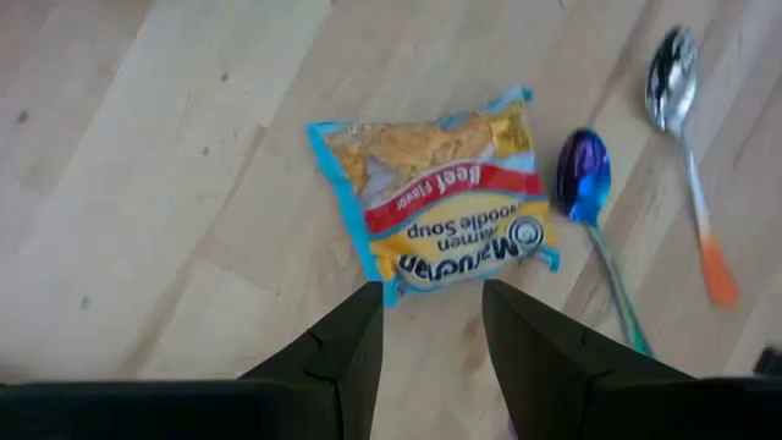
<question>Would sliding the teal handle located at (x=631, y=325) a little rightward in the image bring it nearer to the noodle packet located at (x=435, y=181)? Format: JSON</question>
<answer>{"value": "no"}</answer>
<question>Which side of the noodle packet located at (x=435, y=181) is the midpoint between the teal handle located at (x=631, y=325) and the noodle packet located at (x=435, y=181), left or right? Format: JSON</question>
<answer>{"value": "right"}</answer>
